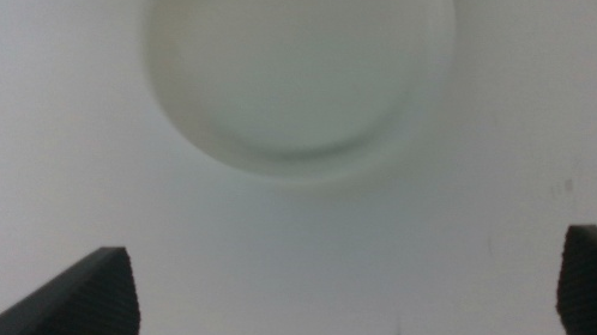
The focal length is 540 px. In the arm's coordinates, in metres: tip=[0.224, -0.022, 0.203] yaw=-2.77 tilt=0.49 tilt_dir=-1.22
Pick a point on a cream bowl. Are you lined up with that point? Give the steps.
Cream bowl: at (297, 49)
Where the gripper would land: (329, 240)
Offset right in the picture ≈ -0.015 m
Offset up in the picture ≈ 0.118 m
Picture right, in the arm's axes = (cos(yaw), sin(yaw)) = (cos(-2.77), sin(-2.77)) = (-0.932, -0.363)
Picture up, in the arm's axes = (-sin(yaw), cos(yaw)) = (0.363, -0.932)
Move = offset right * picture right + offset up * picture up = -0.015 * (-0.932, -0.363) + 0.118 * (0.363, -0.932) = (0.057, -0.105) m
Goal = tip + move = (0.224, -0.022) + (0.057, -0.105) = (0.281, -0.127) m
Distance to move = sqrt(0.057^2 + (-0.105)^2) = 0.119 m
Lined up (within 0.02 m)? 0.119 >= 0.02, so no
